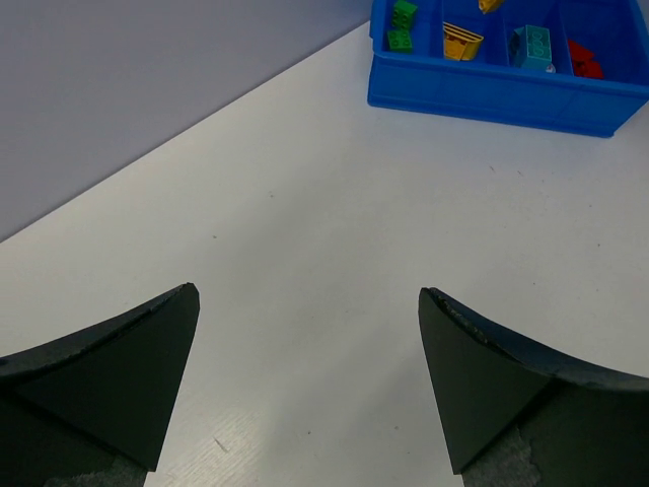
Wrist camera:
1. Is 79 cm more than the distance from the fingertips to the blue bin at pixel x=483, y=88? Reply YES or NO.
YES
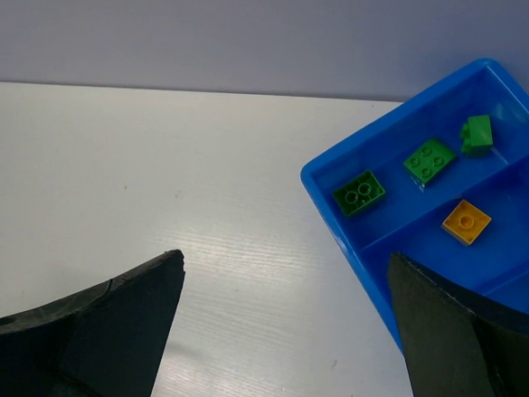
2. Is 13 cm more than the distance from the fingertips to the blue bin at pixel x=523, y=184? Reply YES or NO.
NO
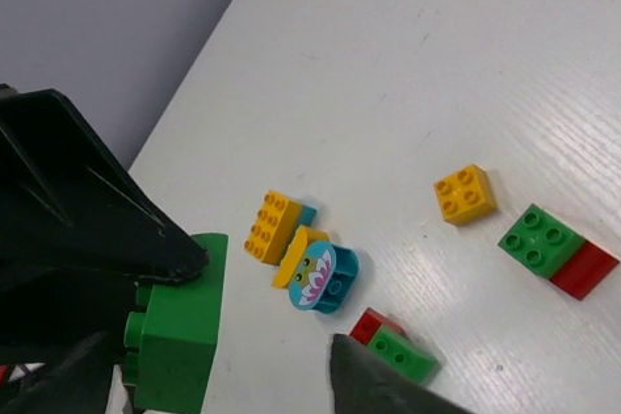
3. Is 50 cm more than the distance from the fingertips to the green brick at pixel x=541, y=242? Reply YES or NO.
YES
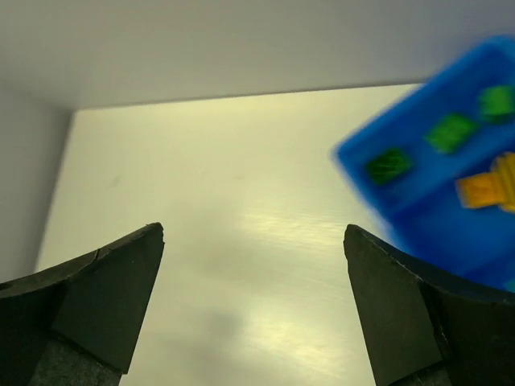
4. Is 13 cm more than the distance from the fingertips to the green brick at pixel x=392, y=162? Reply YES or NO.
NO
